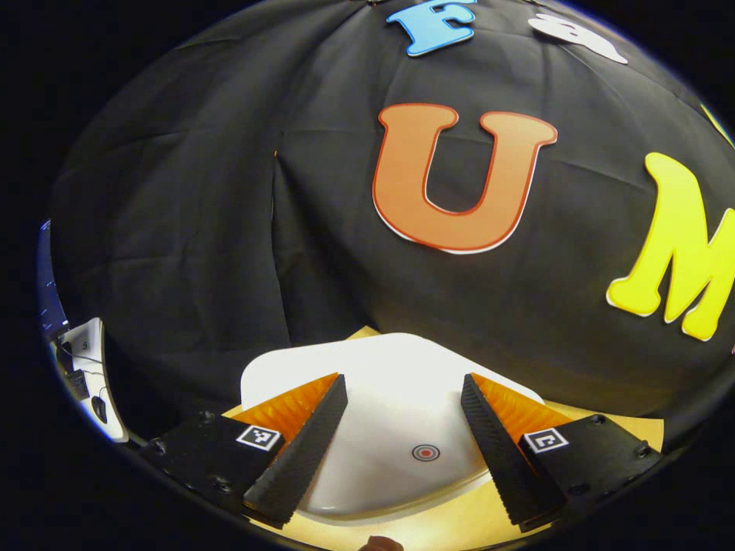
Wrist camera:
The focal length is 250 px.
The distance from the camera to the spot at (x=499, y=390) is 10.9 cm.
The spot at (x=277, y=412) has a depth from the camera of 9.9 cm.
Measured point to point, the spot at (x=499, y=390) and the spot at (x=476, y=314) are 27.7 cm apart.
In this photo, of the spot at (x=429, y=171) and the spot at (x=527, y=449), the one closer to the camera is the spot at (x=527, y=449).
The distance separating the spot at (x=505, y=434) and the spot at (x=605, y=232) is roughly 34.3 cm.
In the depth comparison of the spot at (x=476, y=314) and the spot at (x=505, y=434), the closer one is the spot at (x=505, y=434).
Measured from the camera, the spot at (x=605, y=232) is 21.6 cm away.
